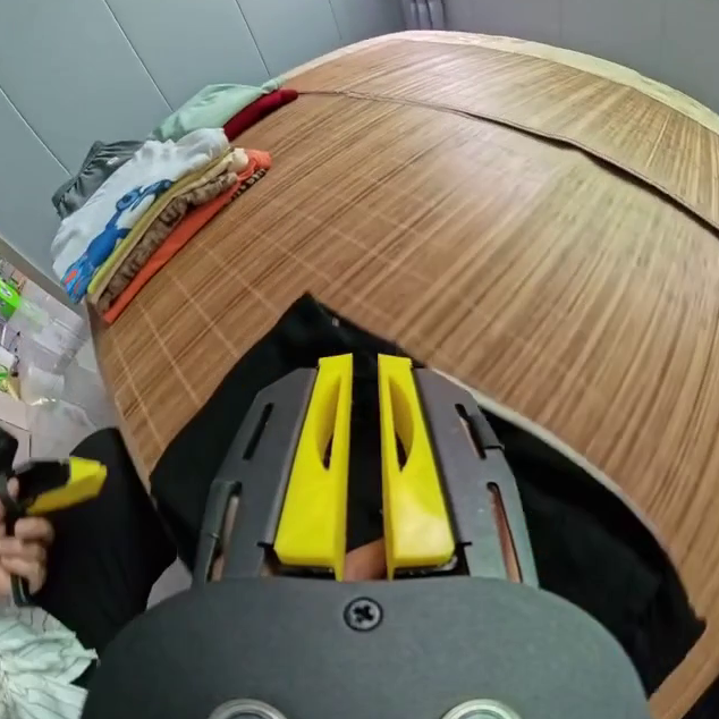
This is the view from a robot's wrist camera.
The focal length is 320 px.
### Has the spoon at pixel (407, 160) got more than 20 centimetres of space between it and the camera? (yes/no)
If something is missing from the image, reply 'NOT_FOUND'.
NOT_FOUND

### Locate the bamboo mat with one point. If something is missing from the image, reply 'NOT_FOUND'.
(527, 252)

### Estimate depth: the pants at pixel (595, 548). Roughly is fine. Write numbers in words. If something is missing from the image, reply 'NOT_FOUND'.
Seventeen centimetres.

